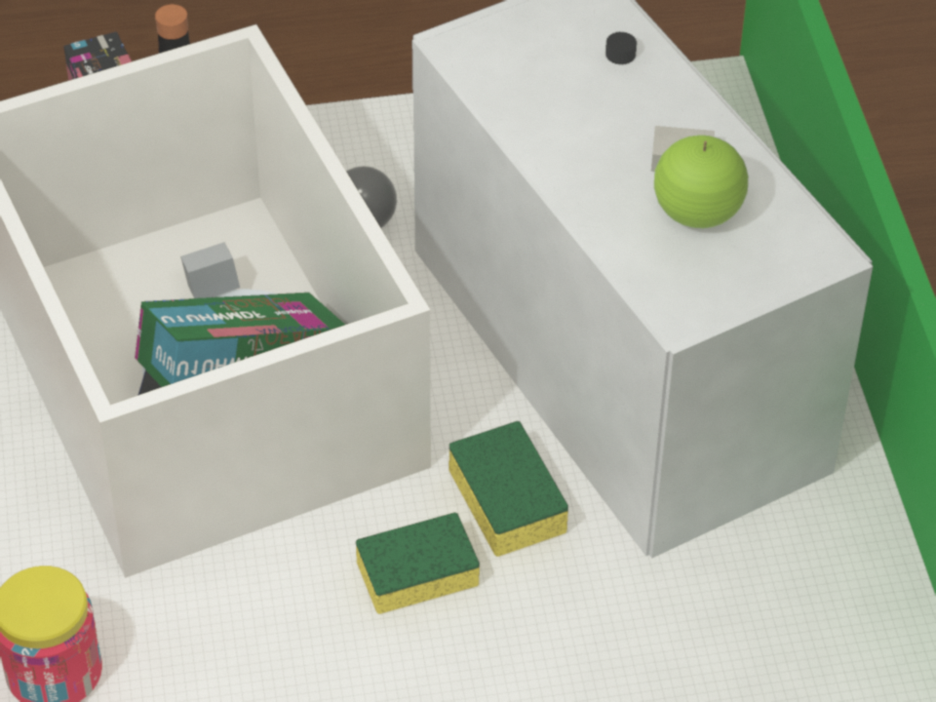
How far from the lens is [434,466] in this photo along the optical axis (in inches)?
93.39

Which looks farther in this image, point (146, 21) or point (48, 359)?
point (146, 21)

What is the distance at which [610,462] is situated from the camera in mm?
2296

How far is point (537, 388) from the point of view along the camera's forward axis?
2.390 m

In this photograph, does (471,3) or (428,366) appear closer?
(428,366)

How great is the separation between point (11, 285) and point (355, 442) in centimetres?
35.7

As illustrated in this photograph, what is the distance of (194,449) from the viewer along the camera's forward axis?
2200 millimetres

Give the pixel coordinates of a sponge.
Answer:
[508,488]

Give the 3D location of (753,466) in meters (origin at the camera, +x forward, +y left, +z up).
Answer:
(2.285, -0.254, -0.103)

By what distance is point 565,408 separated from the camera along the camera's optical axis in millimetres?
2346

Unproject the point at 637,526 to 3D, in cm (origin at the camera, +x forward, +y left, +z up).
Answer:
(229.7, -15.2, -15.7)

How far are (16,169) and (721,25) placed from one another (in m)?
1.782

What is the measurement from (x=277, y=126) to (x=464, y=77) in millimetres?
222

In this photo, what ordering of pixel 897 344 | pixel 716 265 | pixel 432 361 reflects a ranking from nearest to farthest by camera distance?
pixel 716 265 < pixel 897 344 < pixel 432 361

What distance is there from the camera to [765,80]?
2.655 m

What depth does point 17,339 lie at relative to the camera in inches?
96.48

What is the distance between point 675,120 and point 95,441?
1.909 ft

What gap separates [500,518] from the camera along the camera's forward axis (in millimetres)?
2284
